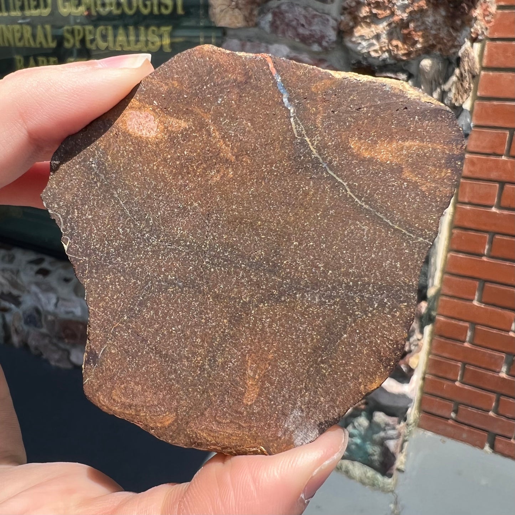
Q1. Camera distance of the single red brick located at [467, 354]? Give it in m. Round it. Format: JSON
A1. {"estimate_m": 1.72}

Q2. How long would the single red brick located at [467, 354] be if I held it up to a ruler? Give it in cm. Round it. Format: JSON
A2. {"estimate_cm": 19}

